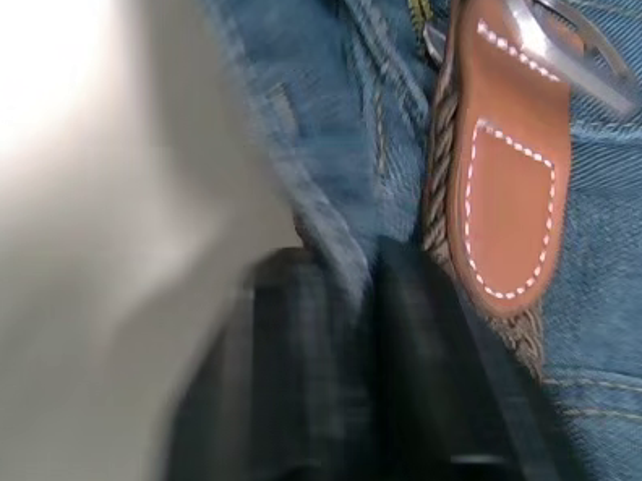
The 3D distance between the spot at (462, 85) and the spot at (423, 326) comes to 5 cm.
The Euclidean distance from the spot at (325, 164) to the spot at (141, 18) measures 5 cm.
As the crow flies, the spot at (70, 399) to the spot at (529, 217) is 8 cm.
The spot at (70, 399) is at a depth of 10 cm.
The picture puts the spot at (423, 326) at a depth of 7 cm.
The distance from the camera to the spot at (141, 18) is 12 cm.
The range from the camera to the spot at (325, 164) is 9 cm.
